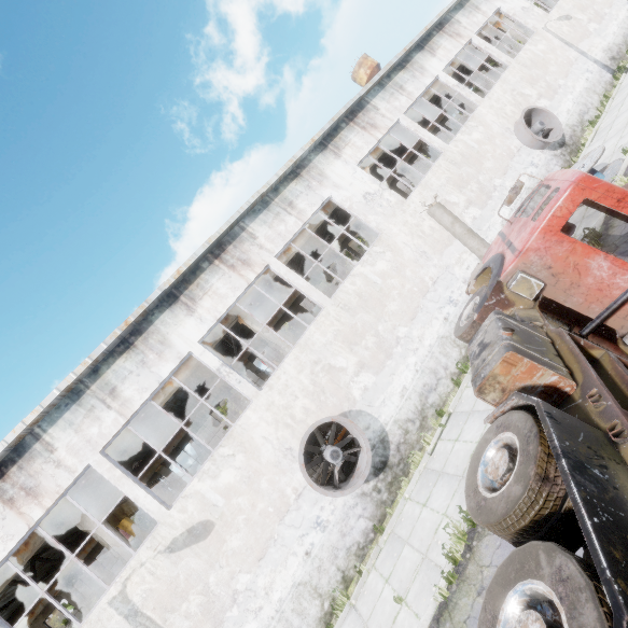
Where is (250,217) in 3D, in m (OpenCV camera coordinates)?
(-2.44, -3.72, 13.02)

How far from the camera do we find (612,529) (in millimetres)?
2368

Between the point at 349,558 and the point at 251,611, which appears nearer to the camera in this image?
the point at 251,611

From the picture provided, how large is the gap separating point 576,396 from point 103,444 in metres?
11.2

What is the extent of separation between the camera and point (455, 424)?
10.7 metres

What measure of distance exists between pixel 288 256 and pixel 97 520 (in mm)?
11595

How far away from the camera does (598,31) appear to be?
21.0 m

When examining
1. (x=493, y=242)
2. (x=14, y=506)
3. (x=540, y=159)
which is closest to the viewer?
(x=493, y=242)

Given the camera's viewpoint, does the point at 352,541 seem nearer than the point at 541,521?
No

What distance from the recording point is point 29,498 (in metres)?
9.29

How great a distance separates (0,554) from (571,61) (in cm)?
3249

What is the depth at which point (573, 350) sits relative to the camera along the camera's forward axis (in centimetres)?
461

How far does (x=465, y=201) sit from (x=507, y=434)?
1365cm

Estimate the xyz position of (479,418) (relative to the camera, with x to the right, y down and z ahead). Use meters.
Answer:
(4.63, 2.90, 9.80)

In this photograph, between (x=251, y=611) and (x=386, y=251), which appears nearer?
(x=251, y=611)

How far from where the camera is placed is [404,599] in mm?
7815

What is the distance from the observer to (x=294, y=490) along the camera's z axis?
10510mm

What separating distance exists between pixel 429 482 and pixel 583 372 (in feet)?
23.0

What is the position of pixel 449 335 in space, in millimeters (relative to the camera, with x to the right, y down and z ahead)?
(5059, 783, 13001)

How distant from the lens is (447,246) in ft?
46.6

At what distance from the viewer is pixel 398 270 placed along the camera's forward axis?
13.4 m

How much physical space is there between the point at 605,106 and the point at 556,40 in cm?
553

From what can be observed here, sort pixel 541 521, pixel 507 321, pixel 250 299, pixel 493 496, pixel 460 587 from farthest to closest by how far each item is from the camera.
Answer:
pixel 250 299 > pixel 460 587 > pixel 507 321 > pixel 493 496 > pixel 541 521
